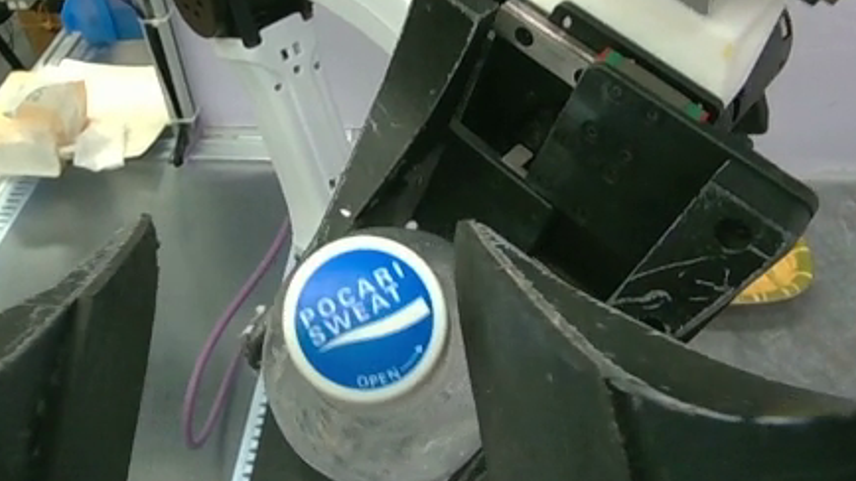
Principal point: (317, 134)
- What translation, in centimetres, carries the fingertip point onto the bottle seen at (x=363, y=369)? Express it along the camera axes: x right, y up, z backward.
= [1.0, -1.9, 2.0]
